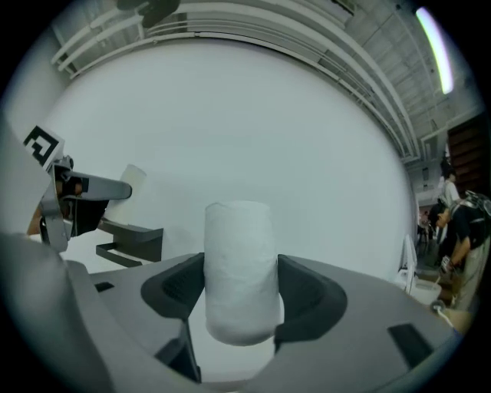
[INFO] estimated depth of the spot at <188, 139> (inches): 12.0
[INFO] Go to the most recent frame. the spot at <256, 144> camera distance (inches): 13.9
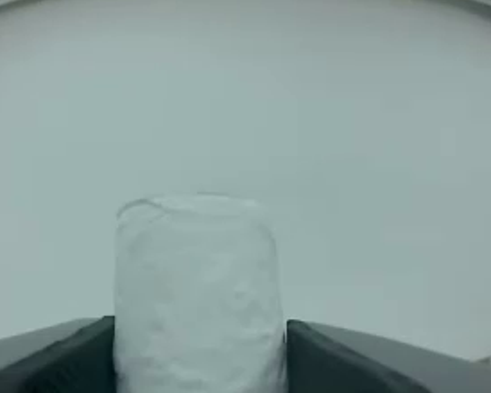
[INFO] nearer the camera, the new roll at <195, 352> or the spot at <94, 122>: new roll at <195, 352>
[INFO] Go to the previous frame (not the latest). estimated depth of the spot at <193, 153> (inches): 11.9
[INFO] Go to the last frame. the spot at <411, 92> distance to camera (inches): 42.4
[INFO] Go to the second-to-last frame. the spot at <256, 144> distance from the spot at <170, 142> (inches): 10.4
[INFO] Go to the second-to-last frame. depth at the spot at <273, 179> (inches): 13.7
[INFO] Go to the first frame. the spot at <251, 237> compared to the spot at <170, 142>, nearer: spot at <251, 237>
